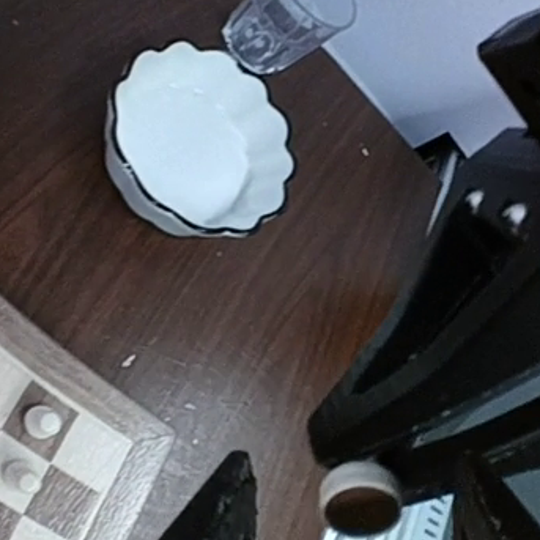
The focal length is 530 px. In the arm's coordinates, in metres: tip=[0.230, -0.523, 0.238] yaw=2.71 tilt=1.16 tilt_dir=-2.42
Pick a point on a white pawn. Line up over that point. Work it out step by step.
White pawn: at (41, 419)
Going straight down, the gripper lands at: (357, 477)
Offset right in the picture ≈ -0.027 m
Offset up in the picture ≈ 0.017 m
Picture right, in the arm's axes = (cos(yaw), sin(yaw)) = (cos(2.71), sin(2.71)) = (-0.908, 0.418)
Picture up, in the arm's axes = (-sin(yaw), cos(yaw)) = (-0.418, -0.908)
Move = offset right × picture right + offset up × picture up = -0.027 × (-0.908, 0.418) + 0.017 × (-0.418, -0.908) = (0.017, -0.027) m
Goal = tip + move = (0.230, -0.523) + (0.017, -0.027) = (0.247, -0.550) m
Length of the move = √(0.017² + (-0.027)²) = 0.032 m
Lined up already (within 0.02 m)? 0.032 ≥ 0.02, so no
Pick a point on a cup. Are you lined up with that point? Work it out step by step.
Cup: at (299, 2)
Going straight down, the gripper lands at: (357, 477)
Offset right in the picture ≈ 0.056 m (as if seen from straight overhead; perspective puts the point's pixel left of the landing spot)
Offset up in the picture ≈ 0.321 m
Picture right, in the arm's axes = (cos(yaw), sin(yaw)) = (cos(2.71), sin(2.71)) = (-0.908, 0.418)
Picture up, in the arm's axes = (-sin(yaw), cos(yaw)) = (-0.418, -0.908)
Move = offset right × picture right + offset up × picture up = 0.056 × (-0.908, 0.418) + 0.321 × (-0.418, -0.908) = (-0.185, -0.268) m
Goal = tip + move = (0.230, -0.523) + (-0.185, -0.268) = (0.045, -0.791) m
Length of the move = √((-0.185)² + (-0.268)²) = 0.326 m
Lined up (within 0.02 m)? 0.326 ≥ 0.02, so no
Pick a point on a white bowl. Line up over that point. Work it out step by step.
White bowl: at (199, 159)
Going straight down, the gripper lands at: (357, 477)
Offset right in the picture ≈ 0.044 m (as if seen from straight overhead; perspective puts the point's pixel left of the landing spot)
Offset up in the picture ≈ 0.214 m
Picture right, in the arm's axes = (cos(yaw), sin(yaw)) = (cos(2.71), sin(2.71)) = (-0.908, 0.418)
Picture up, in the arm's axes = (-sin(yaw), cos(yaw)) = (-0.418, -0.908)
Move = offset right × picture right + offset up × picture up = 0.044 × (-0.908, 0.418) + 0.214 × (-0.418, -0.908) = (-0.129, -0.176) m
Goal = tip + move = (0.230, -0.523) + (-0.129, -0.176) = (0.101, -0.699) m
Length of the move = √((-0.129)² + (-0.176)²) = 0.218 m
Lined up already (within 0.02 m)? 0.218 ≥ 0.02, so no
